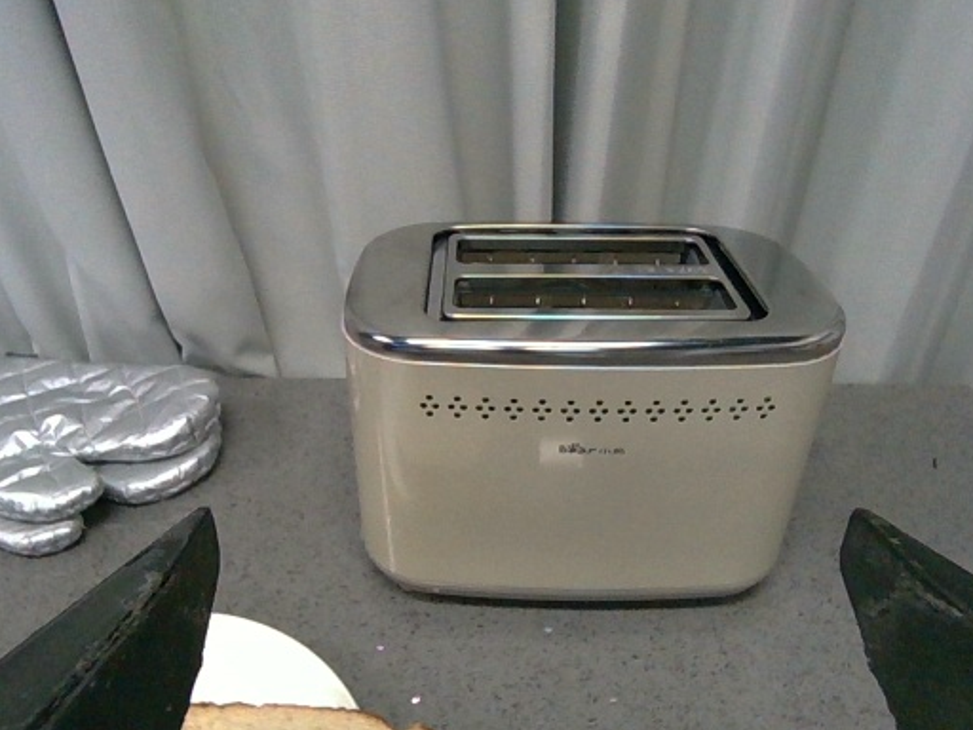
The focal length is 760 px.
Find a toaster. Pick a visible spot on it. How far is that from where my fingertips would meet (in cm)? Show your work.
Where the fingertips would meet: pixel (512, 528), depth ≈ 10.0 cm
Toaster: pixel (586, 402), depth ≈ 35.2 cm
Forward = object depth - fingertip depth = 35.2 - 10.0 = 25.2 cm
Right of the fingertips ≈ 5.4 cm
Down from the fingertips ≈ -0.2 cm
Total distance = √(forward² + right² + down²) = √(25.2² + 5.4² + (-0.2)²) = 25.8 cm
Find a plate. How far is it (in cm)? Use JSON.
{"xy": [255, 664], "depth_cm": 39.2}
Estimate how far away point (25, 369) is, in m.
0.603
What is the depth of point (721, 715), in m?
0.377
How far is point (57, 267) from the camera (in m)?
0.618
